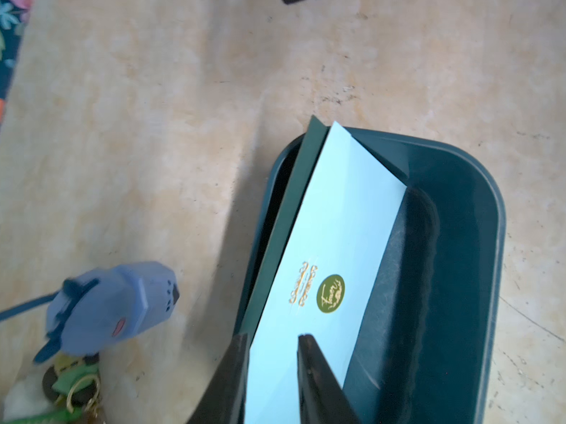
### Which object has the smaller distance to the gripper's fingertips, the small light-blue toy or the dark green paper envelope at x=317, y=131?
the dark green paper envelope

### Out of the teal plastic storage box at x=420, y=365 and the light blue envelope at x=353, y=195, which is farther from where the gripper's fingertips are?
the teal plastic storage box

